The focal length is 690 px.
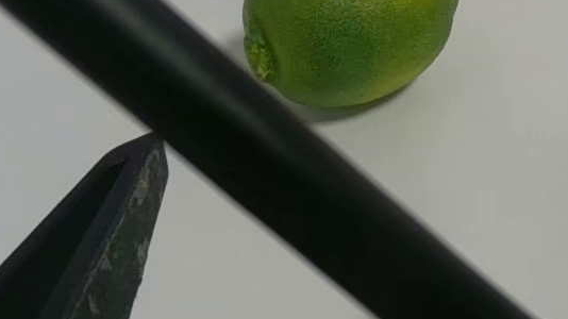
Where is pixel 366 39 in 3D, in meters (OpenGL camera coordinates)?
(0.028, 0.040, -0.230)

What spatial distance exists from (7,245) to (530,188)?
6.92 inches

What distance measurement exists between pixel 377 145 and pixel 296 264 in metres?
0.061

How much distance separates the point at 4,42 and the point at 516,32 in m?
0.228

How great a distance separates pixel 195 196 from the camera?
24.2cm

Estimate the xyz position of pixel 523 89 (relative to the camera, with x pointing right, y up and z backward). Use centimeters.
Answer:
(9.7, 2.8, -26.7)

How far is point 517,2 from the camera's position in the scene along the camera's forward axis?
313mm

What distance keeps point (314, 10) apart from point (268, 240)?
77 millimetres

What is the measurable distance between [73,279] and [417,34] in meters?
0.177

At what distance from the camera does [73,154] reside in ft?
0.866

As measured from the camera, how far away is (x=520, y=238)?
214 mm

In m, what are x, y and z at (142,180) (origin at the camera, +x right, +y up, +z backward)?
(-0.022, -0.003, -0.113)

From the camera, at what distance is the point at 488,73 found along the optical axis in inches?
10.87

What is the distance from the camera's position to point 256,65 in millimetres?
248

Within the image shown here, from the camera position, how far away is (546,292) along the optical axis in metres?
0.199

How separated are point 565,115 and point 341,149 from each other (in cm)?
8.8

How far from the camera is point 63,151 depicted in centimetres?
26.5

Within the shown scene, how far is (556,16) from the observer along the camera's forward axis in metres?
0.303
